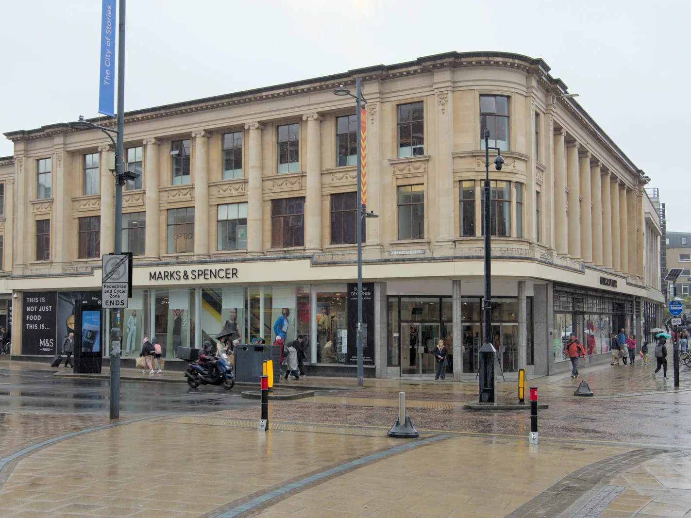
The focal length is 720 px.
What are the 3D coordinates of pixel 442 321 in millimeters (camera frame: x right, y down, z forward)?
(4008, 2586, 29817)

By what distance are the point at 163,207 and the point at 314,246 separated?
367 inches

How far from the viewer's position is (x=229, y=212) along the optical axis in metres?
34.4

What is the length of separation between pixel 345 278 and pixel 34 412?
617 inches

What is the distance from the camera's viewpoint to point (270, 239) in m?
33.3

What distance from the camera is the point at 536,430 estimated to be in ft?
39.6

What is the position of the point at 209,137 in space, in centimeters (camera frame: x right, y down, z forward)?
(-668, -597, 3518)

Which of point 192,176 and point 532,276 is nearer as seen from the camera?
point 532,276

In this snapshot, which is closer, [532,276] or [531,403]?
[531,403]

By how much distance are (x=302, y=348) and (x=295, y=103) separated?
11.1m

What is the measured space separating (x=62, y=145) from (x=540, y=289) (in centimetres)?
2617

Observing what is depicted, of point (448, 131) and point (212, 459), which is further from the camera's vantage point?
point (448, 131)

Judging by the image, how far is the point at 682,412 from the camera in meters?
17.6

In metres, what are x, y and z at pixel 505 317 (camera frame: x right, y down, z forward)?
(6.55, 2.41, 29.64)

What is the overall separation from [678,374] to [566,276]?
840cm

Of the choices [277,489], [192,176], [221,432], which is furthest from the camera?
[192,176]

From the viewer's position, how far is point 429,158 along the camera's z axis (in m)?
29.5

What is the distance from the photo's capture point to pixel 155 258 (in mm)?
35791

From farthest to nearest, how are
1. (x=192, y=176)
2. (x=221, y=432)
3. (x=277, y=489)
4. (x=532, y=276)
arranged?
(x=192, y=176) → (x=532, y=276) → (x=221, y=432) → (x=277, y=489)

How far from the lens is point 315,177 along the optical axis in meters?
31.7

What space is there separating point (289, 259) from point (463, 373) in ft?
29.3

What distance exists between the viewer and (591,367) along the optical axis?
38.0m

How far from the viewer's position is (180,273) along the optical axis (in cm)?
3444
